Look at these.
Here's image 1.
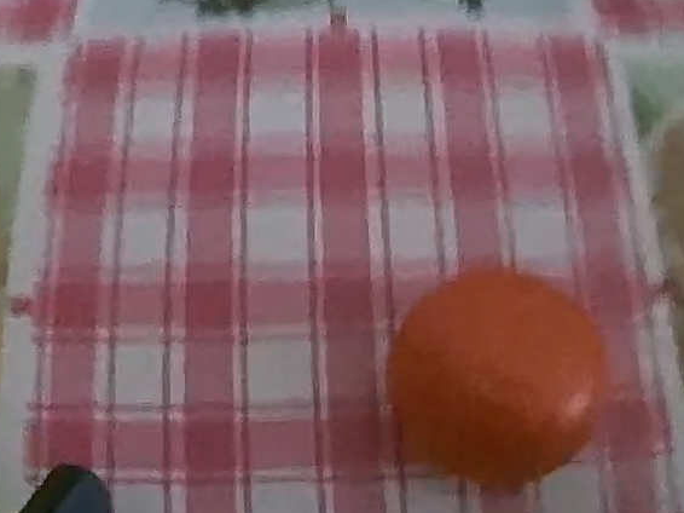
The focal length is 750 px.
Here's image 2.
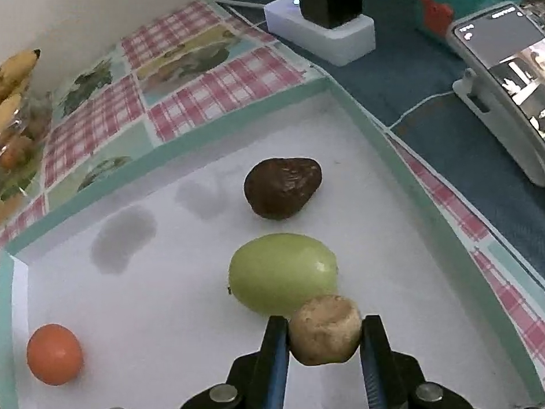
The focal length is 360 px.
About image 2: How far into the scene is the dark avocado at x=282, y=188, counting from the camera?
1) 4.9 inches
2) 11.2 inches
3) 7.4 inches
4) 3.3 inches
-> 3
